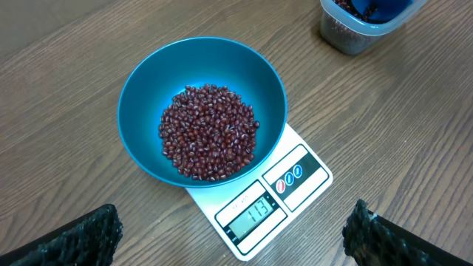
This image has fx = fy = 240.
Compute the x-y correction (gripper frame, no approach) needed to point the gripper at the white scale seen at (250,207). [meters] It's 0.015 m to the right and 0.127 m down in the gripper's frame.
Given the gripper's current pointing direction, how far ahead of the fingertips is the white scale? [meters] 0.141 m.
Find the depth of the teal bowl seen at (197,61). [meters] About 0.289 m.
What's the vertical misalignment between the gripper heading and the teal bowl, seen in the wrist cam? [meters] Nudge it 0.023 m up.
